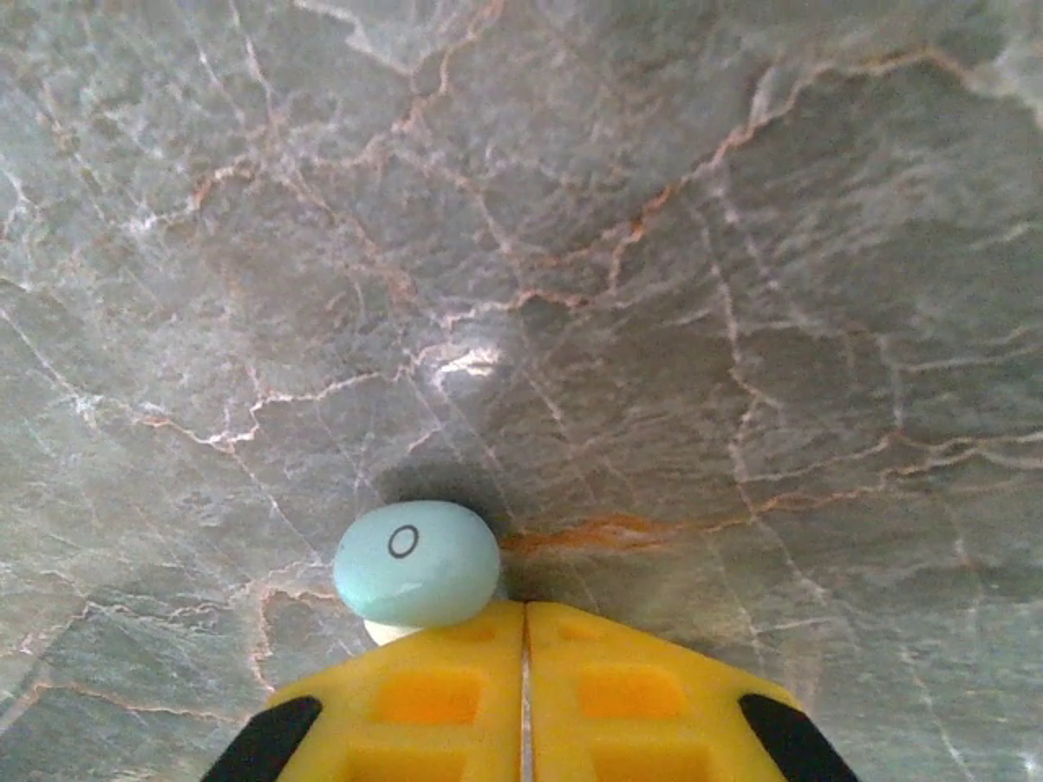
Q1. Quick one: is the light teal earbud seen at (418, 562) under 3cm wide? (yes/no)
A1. Yes

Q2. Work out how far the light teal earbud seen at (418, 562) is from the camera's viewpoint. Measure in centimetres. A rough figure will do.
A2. Around 8cm

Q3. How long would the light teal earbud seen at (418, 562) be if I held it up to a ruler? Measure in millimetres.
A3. Around 21mm

